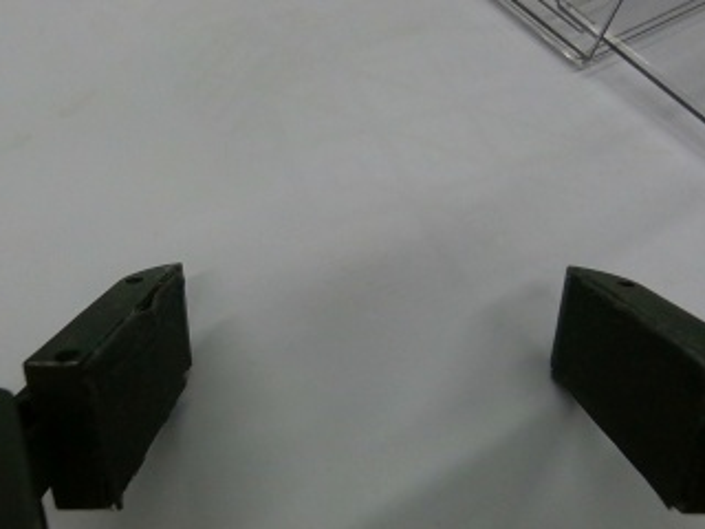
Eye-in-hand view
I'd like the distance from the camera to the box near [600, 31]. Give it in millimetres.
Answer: 152 millimetres.
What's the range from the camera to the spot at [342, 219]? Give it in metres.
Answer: 0.122 metres.
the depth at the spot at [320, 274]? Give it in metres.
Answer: 0.115 metres.
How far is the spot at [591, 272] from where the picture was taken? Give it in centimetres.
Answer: 8.8 centimetres.
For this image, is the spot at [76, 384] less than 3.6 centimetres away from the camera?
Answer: Nope.
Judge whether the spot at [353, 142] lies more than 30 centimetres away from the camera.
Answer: Nope.
